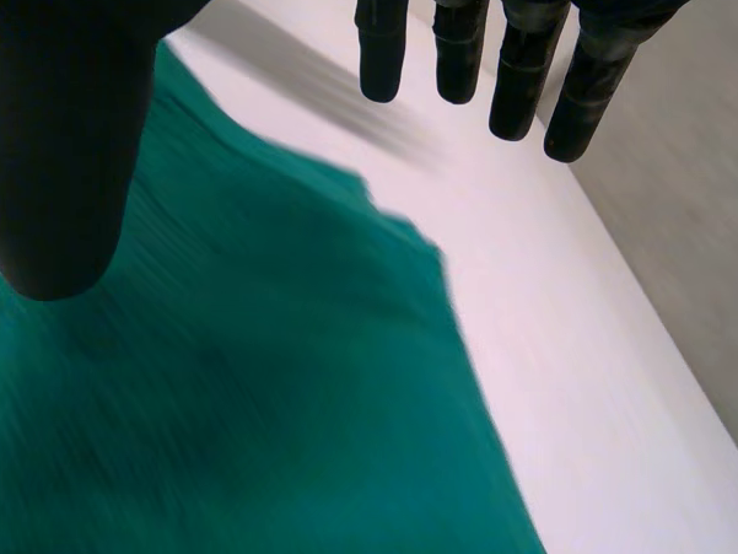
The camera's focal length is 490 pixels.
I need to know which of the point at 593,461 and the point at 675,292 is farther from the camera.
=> the point at 675,292
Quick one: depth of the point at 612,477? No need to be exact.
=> roughly 342 millimeters
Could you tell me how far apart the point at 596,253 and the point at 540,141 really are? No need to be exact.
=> roughly 235 millimeters
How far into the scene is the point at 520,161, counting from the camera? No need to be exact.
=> roughly 617 millimeters
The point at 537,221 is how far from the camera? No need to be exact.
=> roughly 526 millimeters
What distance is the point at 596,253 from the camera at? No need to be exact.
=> roughly 612 millimeters
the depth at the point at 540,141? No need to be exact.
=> roughly 758 millimeters
